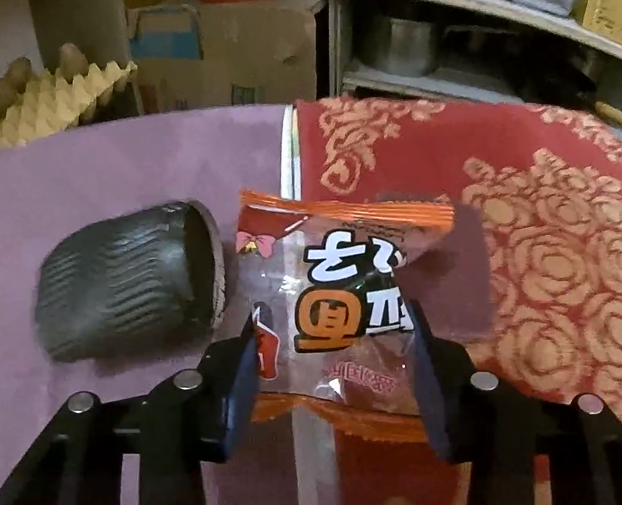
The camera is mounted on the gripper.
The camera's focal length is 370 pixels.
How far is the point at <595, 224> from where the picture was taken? It's about 0.201 m away.
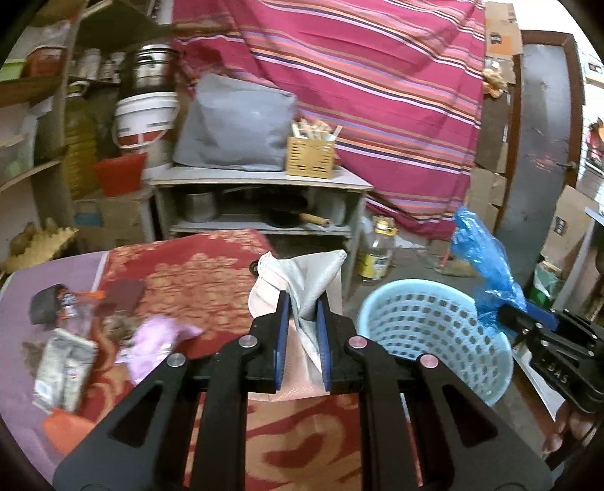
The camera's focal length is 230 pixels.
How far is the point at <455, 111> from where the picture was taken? It's about 1.017 m away.
